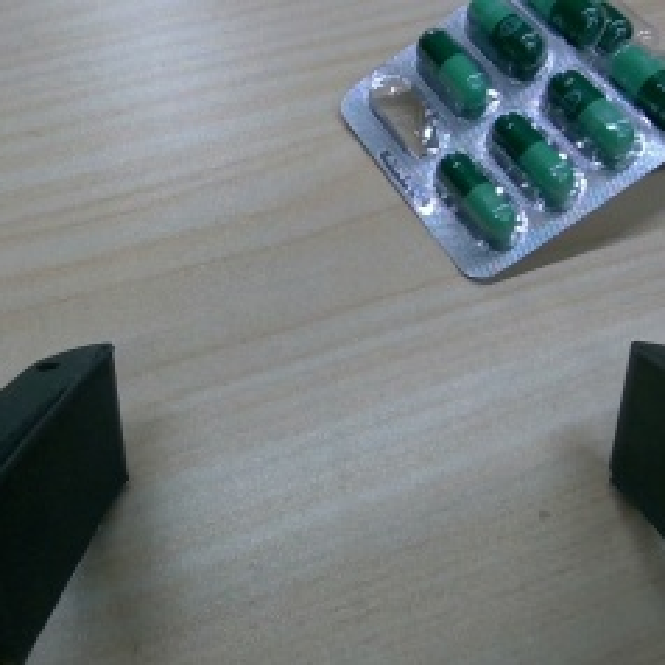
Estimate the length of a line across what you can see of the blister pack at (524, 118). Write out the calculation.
Physical size ≈ 5.8 cm
Edges: (392, 183), (658, 53)
Size in the image = √((658 − 392)² + (183 − 53)²) = 296 px
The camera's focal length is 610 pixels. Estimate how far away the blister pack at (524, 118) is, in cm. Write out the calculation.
Distance = focal length × physical size / size in the image = 610 × 5.8 / 296 = 12.0 cm
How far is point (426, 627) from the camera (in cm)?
8.8
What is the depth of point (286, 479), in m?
0.098
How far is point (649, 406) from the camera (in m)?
0.079
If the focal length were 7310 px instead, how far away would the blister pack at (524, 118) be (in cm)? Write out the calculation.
Distance = focal length × physical size / size in the image = 7310 × 5.8 / 296 = 143.2 cm
